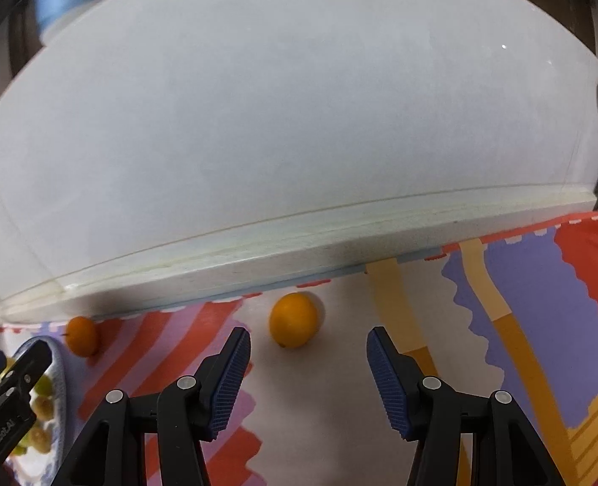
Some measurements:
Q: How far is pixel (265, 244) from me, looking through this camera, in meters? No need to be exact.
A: ~0.19 m
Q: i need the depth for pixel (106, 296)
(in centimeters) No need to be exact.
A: ~19 cm
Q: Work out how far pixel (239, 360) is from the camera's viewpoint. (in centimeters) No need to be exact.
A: ~10 cm
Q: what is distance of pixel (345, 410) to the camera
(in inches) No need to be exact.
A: ~5 in
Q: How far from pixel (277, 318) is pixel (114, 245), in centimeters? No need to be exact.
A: ~15 cm
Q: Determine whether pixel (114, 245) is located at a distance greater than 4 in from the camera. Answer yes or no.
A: yes
